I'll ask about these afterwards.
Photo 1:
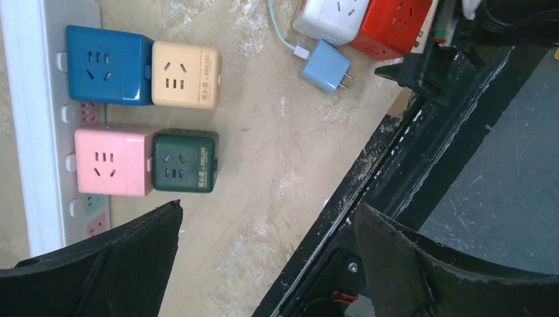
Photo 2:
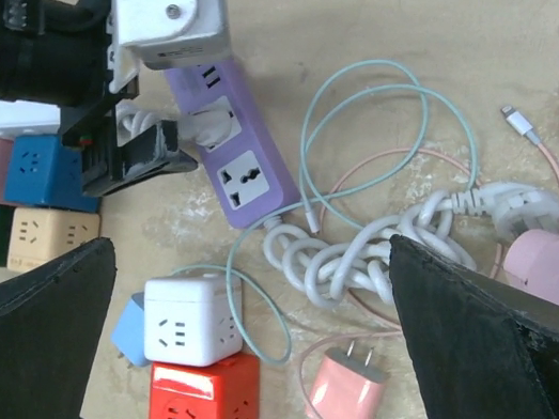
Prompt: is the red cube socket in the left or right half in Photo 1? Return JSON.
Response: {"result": "right"}

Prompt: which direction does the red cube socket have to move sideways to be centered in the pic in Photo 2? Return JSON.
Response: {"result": "right"}

